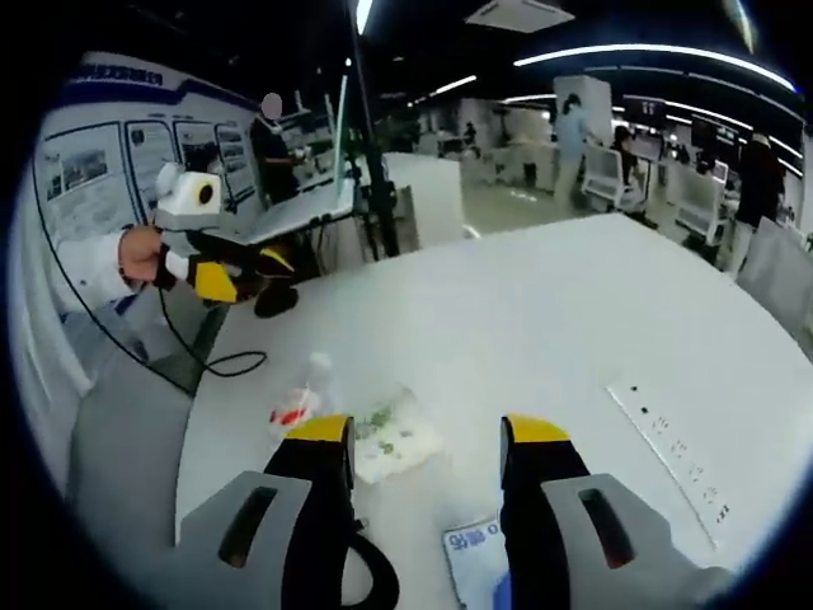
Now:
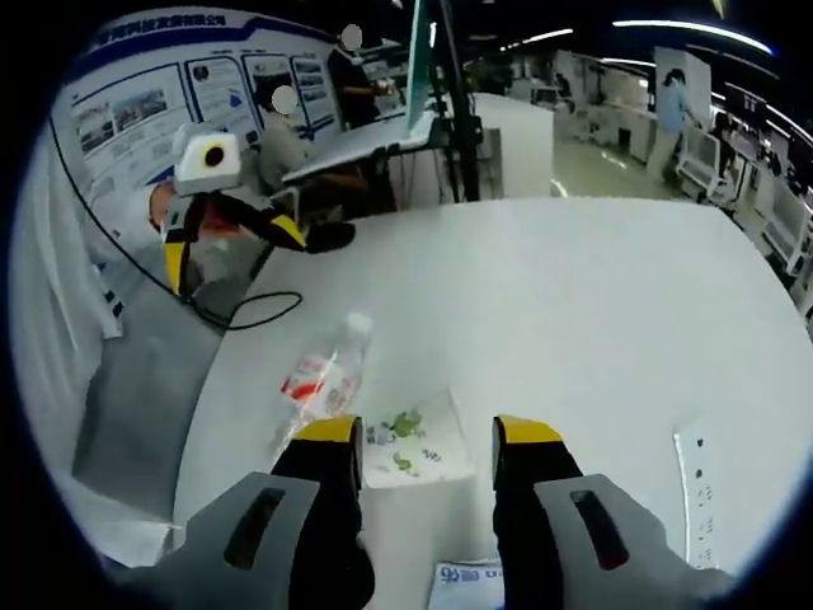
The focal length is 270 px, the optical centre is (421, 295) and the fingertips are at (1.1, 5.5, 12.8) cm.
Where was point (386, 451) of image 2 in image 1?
[371, 441]
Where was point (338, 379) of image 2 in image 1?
[316, 403]
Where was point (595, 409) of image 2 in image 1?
[535, 386]
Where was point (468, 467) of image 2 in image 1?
[438, 437]
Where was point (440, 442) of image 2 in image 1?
[411, 422]
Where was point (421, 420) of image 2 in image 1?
[391, 412]
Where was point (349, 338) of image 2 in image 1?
[318, 373]
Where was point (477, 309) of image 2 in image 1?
[416, 337]
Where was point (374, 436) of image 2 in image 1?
[359, 433]
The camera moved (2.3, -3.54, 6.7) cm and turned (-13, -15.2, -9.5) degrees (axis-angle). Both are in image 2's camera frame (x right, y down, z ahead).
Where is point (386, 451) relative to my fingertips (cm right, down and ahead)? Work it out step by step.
Same point in image 1: (371, 441)
Lens distortion: significant, but it mostly cancels in the depth
With the camera's turn undone = (371, 441) rotated by (13, 15.2, 9.5) degrees = (428, 364)
Disparity in y = 364 - 451 = -87 px
Pixels from centre = 364 - 295 = 69 px
Depth = (focal length × move down - pixels from centre × move ahead) / disparity = (270 × (-3.54) - 69 × 6.7) / (-87) = (-955.8 - 462.3) / (-87) = -1418.1 / (-87) = 16.3 cm
Right of the camera ≈ -2.4 cm
Down from the camera ≈ 10.8 cm
Offset = (right, down, depth) - fingertips = (-2.4, 10.8, 16.3) - (1.1, 5.5, 12.8) = (-3.5, 5.3, 3.5) cm
If I closed now, would that point be between the fingertips? no
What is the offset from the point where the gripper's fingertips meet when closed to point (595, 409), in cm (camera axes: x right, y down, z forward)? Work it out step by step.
Same point in image 1: (535, 386)
Lens distortion: too large to triangulate
Depth ≈ 19.1 cm
Right of the camera ≈ 15.7 cm
Down from the camera ≈ 10.3 cm
Offset = (right, down, depth) - fingertips = (15.7, 10.3, 19.1) - (1.1, 5.5, 12.8) = (14.6, 4.8, 6.3) cm
If I closed now, would that point be between the fingertips? no
